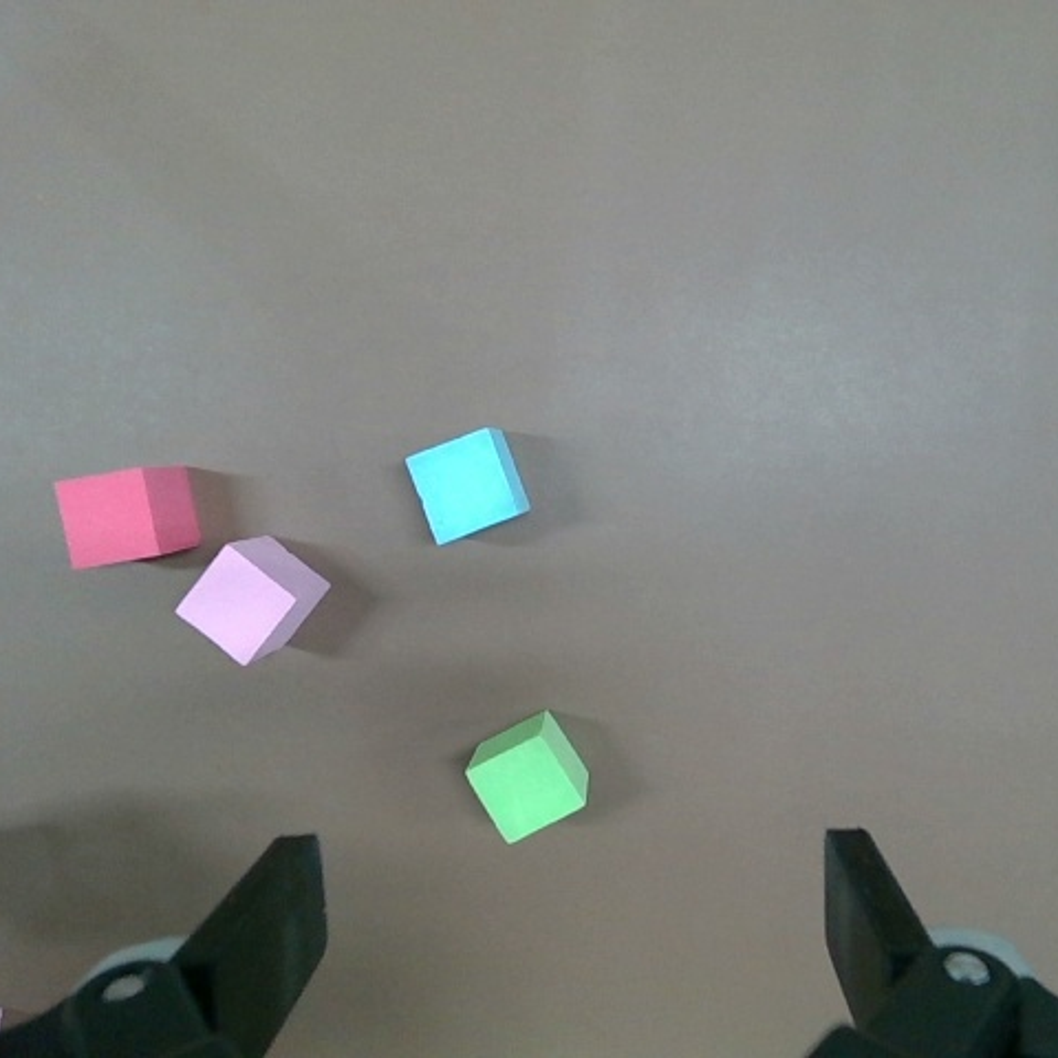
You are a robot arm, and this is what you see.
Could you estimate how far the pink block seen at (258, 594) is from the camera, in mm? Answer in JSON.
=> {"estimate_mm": 559}
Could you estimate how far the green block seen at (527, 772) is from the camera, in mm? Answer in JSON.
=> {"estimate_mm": 573}
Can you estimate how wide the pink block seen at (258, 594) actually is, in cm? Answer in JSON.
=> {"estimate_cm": 6.9}
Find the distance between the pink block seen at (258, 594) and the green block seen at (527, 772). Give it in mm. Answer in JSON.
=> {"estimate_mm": 213}
